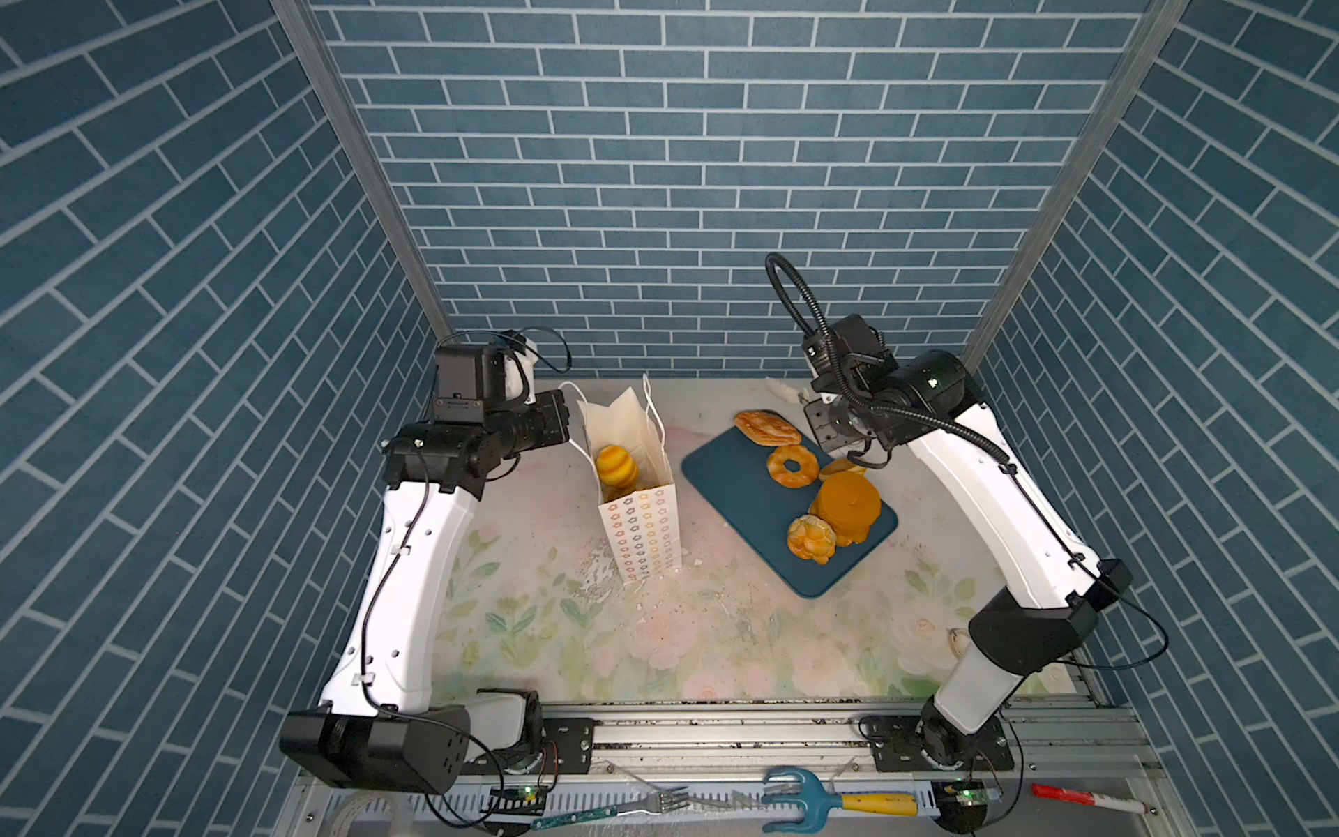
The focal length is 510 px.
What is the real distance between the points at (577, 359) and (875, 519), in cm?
76.4
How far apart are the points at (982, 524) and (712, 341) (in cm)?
82.5
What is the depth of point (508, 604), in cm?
89.8
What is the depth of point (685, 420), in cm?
117.0
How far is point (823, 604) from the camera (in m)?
0.90
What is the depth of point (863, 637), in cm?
86.2
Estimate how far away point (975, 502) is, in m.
0.47
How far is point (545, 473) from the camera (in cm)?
108.6
